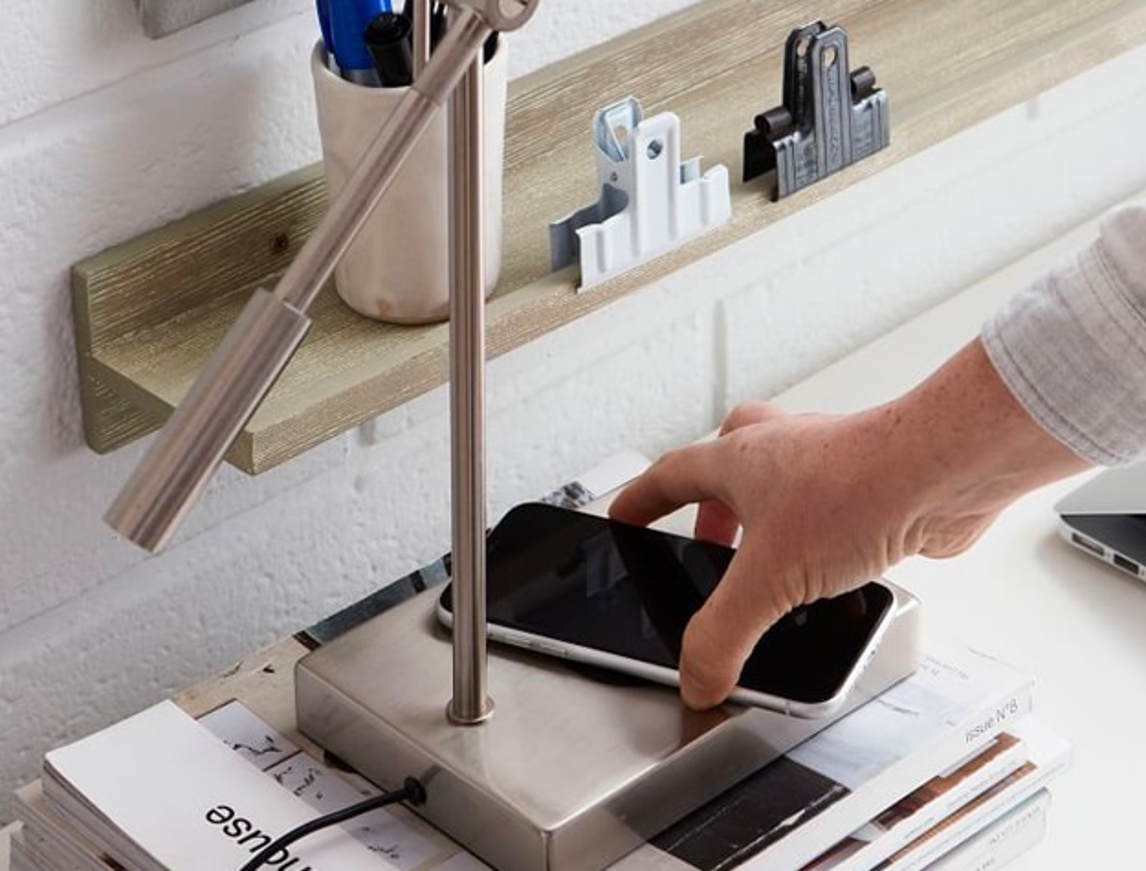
(1) What's the actual width across the ceramic pencil cup? Measure in cm. Number only.
Solution: 8
(2) Report the longest visible dimension of the smartphone. Measure in cm. Number only.
Solution: 14
(3) narrower than 2.7 centimetres, the black pen near x=391, y=48?
Solution: yep
